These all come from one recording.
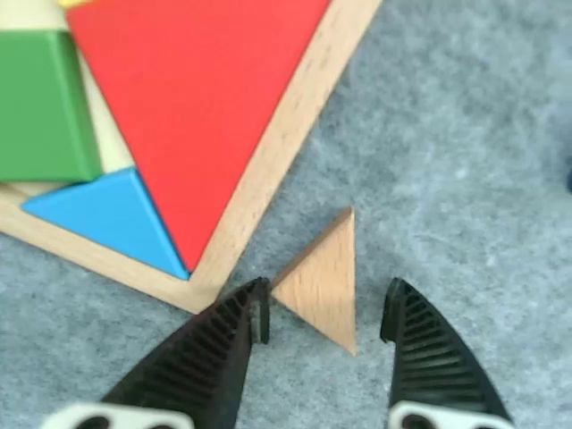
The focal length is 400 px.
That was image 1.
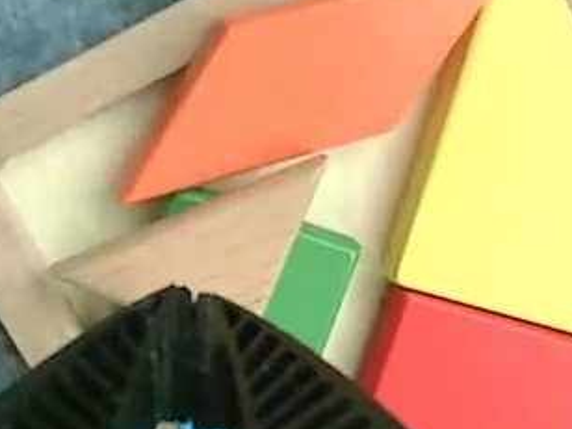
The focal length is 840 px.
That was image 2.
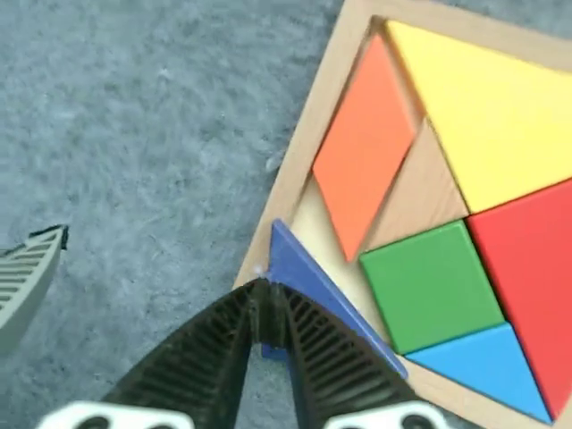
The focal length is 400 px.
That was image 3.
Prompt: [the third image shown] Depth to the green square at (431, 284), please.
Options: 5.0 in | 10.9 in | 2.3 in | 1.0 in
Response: 5.0 in

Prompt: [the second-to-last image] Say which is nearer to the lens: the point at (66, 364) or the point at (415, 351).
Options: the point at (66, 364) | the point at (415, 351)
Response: the point at (66, 364)

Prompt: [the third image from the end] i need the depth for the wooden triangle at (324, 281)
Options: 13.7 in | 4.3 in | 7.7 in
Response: 4.3 in

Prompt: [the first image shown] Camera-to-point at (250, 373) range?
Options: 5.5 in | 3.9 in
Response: 5.5 in

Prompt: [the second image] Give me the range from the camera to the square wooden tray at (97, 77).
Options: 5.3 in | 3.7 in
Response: 5.3 in

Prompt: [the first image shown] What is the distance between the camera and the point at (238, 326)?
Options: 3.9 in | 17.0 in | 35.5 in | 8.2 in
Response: 3.9 in

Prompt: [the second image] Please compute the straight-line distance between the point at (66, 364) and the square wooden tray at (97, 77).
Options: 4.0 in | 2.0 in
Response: 2.0 in

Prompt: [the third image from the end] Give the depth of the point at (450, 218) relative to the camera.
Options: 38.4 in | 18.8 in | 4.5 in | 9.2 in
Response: 4.5 in

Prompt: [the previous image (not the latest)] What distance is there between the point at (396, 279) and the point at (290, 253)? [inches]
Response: 0.8 in.

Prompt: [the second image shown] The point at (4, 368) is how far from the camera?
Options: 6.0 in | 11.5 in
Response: 6.0 in

